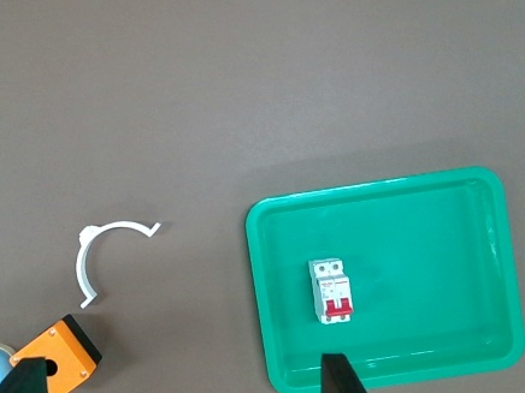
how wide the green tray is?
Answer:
roughly 331 mm
